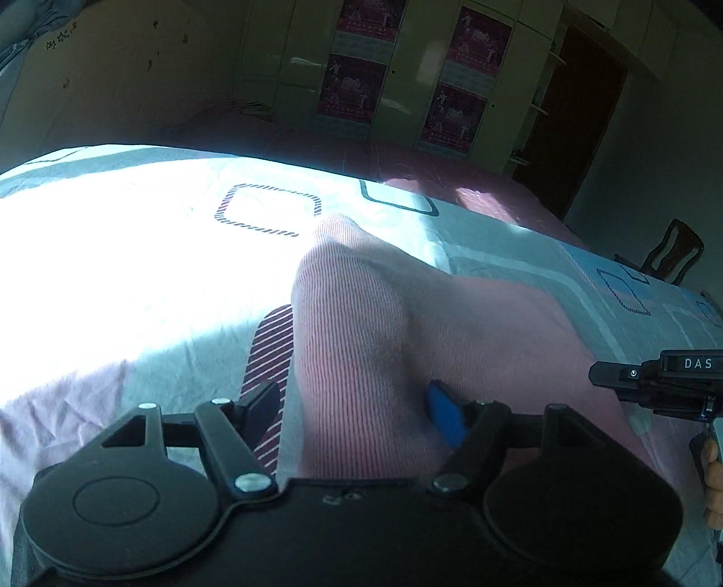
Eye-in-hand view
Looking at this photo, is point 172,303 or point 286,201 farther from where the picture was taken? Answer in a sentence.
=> The more distant is point 286,201.
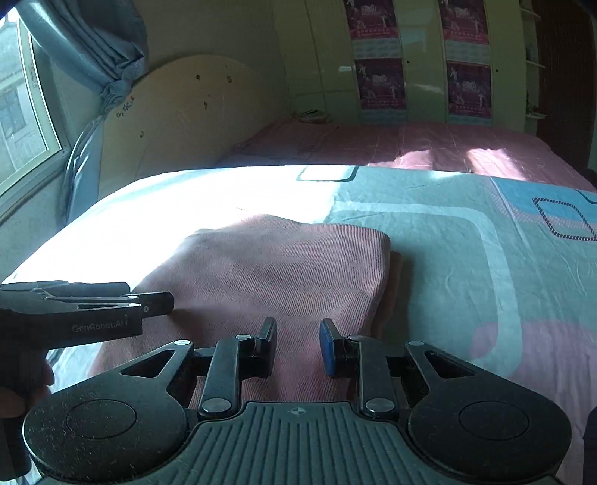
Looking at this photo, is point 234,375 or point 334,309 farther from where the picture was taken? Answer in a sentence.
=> The more distant is point 334,309.
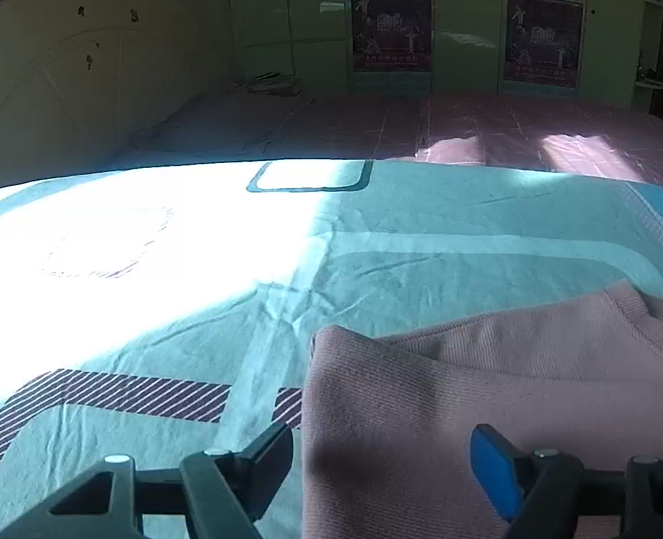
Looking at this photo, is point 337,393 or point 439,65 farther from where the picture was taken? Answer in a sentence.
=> The more distant is point 439,65.
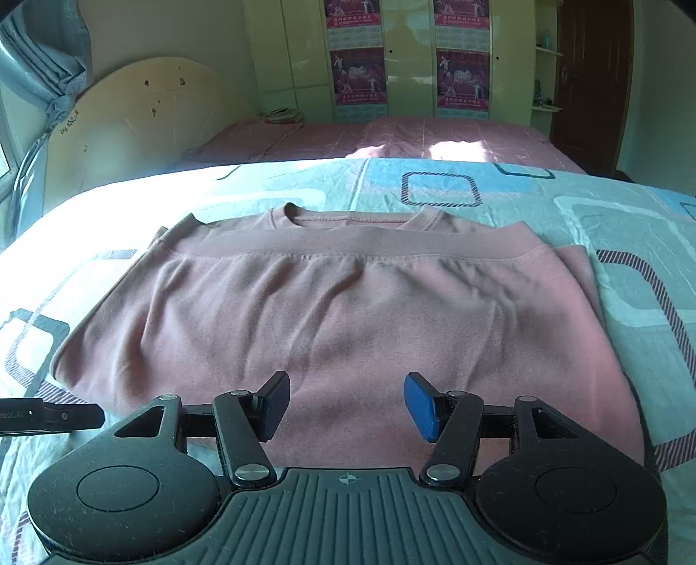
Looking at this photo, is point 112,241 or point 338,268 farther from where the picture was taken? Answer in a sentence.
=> The more distant is point 112,241.
